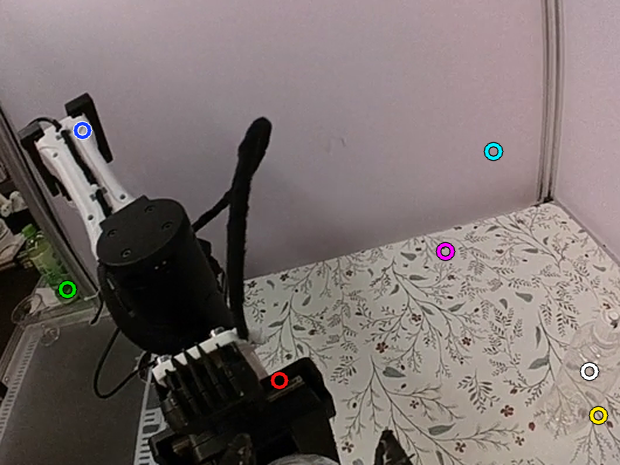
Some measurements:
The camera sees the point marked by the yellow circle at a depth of 38 centimetres.
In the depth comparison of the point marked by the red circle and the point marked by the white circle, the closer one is the point marked by the red circle.
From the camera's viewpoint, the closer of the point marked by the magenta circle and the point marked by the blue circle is the point marked by the blue circle.
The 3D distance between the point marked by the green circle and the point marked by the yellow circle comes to 104 centimetres.
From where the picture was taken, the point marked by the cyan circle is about 74 centimetres away.
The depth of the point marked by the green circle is 81 centimetres.
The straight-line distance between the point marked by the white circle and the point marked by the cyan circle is 52 centimetres.
